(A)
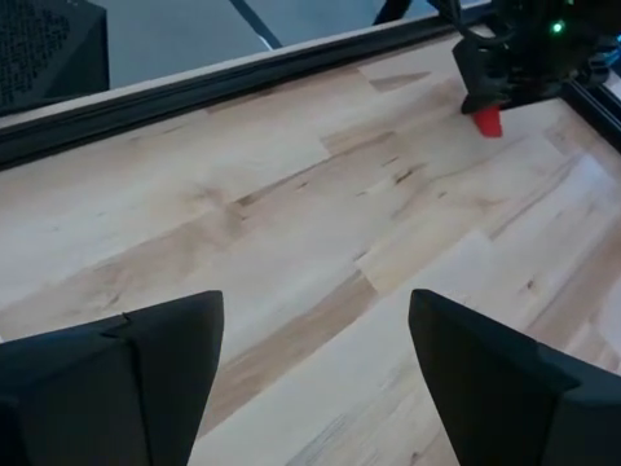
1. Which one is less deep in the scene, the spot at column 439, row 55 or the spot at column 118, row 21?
The spot at column 439, row 55
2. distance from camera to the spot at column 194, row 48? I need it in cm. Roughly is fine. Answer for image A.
Roughly 165 centimetres
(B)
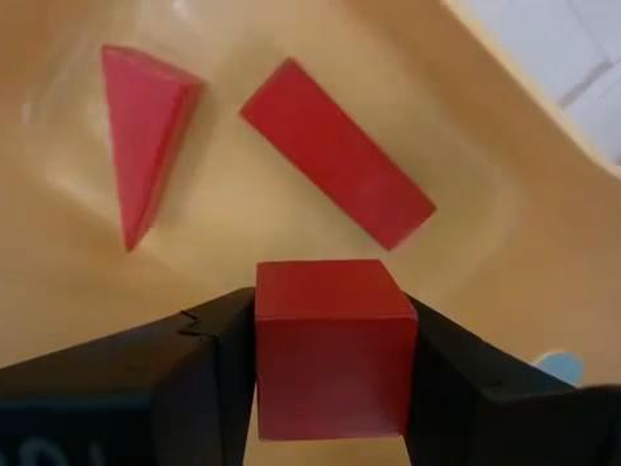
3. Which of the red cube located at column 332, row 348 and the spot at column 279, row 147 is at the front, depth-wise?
The red cube located at column 332, row 348
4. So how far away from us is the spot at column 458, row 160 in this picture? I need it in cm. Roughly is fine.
Roughly 17 centimetres
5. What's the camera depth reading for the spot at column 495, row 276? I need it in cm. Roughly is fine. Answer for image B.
Roughly 17 centimetres
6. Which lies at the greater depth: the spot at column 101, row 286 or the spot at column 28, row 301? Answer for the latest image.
The spot at column 101, row 286
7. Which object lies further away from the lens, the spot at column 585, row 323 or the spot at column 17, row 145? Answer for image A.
The spot at column 585, row 323
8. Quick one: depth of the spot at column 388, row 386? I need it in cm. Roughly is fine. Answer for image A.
Roughly 31 centimetres
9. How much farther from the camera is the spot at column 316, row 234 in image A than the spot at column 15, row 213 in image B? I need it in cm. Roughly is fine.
22 centimetres
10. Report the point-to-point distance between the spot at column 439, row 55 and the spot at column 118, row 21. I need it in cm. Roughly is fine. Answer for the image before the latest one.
Roughly 148 centimetres
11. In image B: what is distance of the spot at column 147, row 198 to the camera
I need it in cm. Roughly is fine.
Roughly 14 centimetres
